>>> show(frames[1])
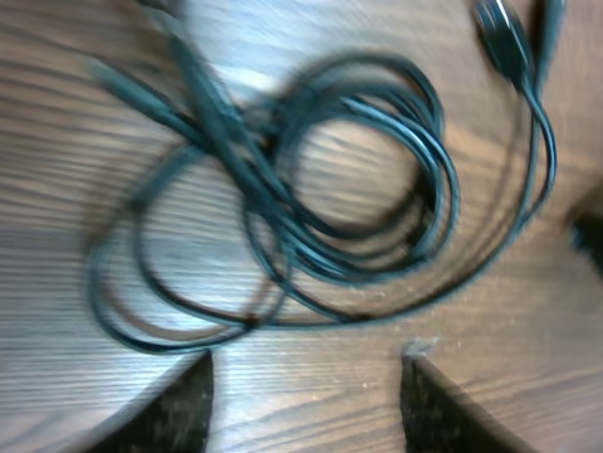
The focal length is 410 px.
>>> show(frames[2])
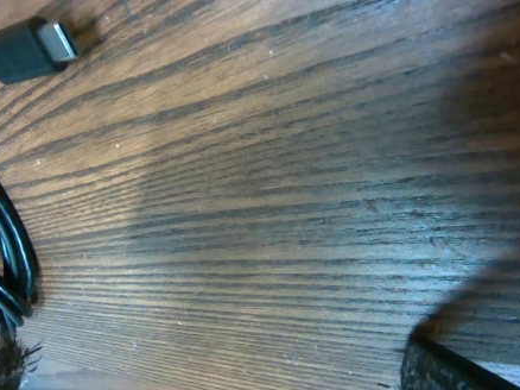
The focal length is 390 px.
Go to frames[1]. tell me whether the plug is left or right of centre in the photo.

right

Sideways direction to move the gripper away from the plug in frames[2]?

right

